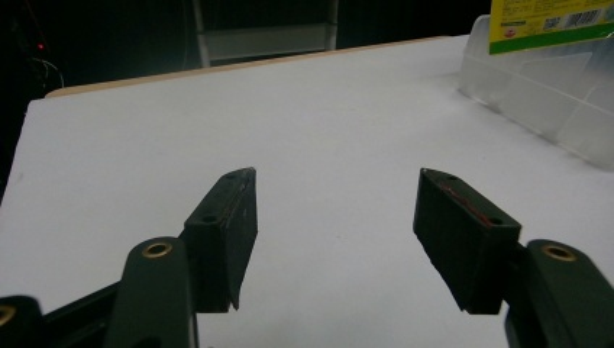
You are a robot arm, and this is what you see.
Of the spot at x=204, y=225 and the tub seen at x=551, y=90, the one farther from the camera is the tub seen at x=551, y=90.
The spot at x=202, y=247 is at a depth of 7.2cm.
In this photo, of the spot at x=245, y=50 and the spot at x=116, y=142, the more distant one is the spot at x=245, y=50.
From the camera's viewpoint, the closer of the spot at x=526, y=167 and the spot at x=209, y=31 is the spot at x=526, y=167.
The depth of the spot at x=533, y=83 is 33.8cm.
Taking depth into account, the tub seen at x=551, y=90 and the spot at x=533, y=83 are 2.0cm apart.
